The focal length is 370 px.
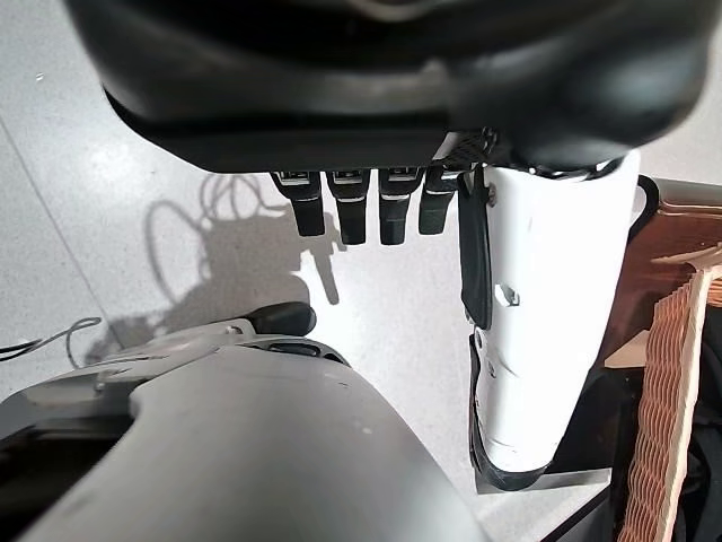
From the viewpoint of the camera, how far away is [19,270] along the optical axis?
0.556m

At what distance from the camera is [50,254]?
1.843 feet

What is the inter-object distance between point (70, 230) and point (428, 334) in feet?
1.986

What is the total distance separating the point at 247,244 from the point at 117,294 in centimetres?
21.3

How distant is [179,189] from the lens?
1.943 ft

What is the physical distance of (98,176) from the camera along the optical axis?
57.2 cm

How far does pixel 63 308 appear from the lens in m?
0.569

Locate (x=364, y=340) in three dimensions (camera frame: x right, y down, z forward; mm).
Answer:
(-10, 131, 645)

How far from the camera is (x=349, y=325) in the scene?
0.639 m

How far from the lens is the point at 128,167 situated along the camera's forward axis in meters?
0.579

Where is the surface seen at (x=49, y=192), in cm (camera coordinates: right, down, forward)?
(-49.3, -11.3, 55.9)

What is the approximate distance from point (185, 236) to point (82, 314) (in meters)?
0.196

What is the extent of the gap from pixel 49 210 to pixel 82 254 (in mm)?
82

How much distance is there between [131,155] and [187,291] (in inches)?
9.18

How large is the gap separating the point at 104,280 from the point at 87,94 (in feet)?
0.956

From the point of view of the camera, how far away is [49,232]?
561mm

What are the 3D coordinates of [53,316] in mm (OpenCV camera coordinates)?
(-492, 78, 566)

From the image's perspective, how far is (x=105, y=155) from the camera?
0.573 meters
